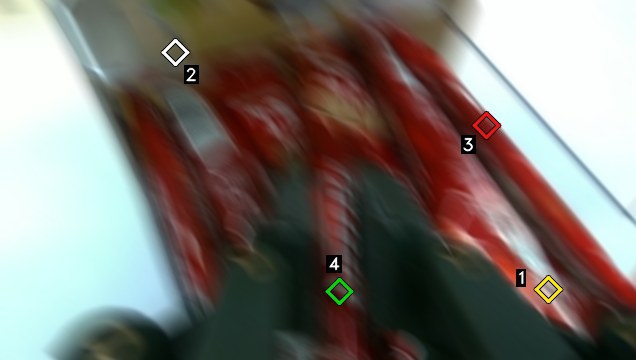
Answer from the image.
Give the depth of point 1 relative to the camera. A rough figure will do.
4 inches
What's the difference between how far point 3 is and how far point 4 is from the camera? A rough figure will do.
2 inches
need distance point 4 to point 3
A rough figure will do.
3 inches
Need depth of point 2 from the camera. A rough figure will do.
4 inches
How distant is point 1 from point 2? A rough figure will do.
4 inches
